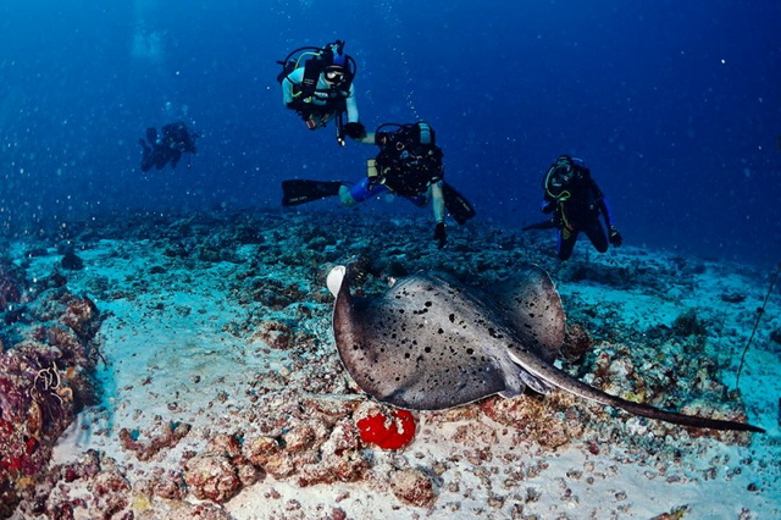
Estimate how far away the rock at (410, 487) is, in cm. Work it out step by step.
Edge pixels: (389, 487), (433, 487)
Real size ≈ 31.1 cm
Apparent size = 433 - 389 = 44 px
Focal length ≈ 430 px
Depth = focal length × real size / apparent size = 430 × 31.1 / 44 = 303.9 cm
